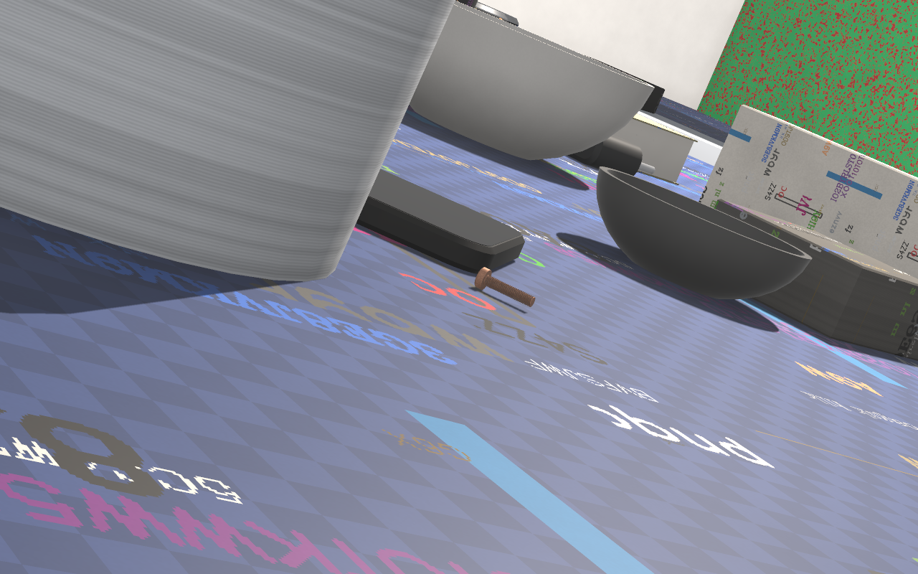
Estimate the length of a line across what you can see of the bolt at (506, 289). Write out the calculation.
Actual size ≈ 1.6 cm
Endpoints: (477, 275), (533, 303)
Size in pixels = sqrt((533 - 477)^2 + (303 - 275)^2) = 63 px
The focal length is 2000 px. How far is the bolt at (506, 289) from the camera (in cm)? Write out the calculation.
Depth = focal length * actual size / size in pixels = 2000 * 1.6 / 63 = 50.8 cm
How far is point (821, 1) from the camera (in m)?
3.838
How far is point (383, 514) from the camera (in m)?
0.280
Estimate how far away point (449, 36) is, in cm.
94.1
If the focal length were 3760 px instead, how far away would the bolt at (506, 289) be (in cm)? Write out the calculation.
Depth = focal length * actual size / size in pixels = 3760 * 1.6 / 63 = 95.5 cm
